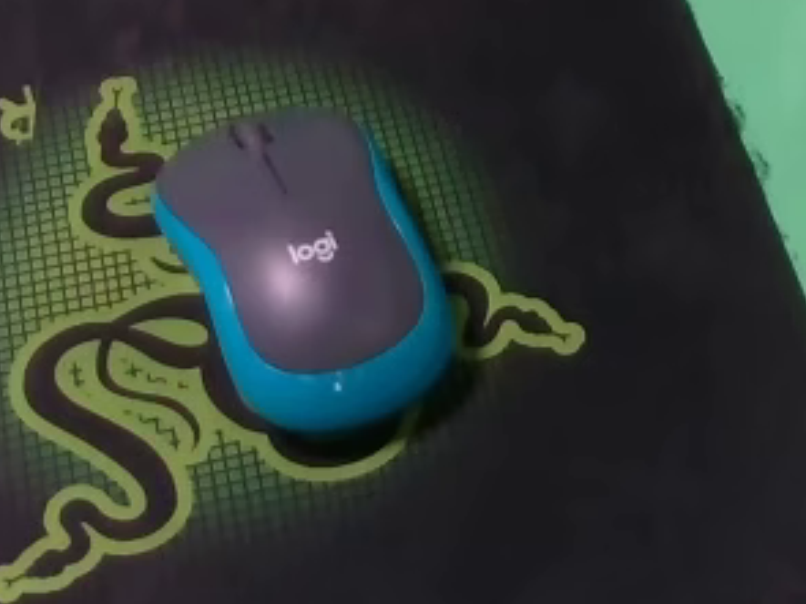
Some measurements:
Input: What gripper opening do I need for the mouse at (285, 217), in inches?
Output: About 2.0 in across.
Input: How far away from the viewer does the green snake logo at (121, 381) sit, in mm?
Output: It's 391 mm away.
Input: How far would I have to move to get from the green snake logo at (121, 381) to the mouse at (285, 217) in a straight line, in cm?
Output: About 5.8 cm.
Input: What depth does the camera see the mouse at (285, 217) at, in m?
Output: I'd estimate 0.371 m.
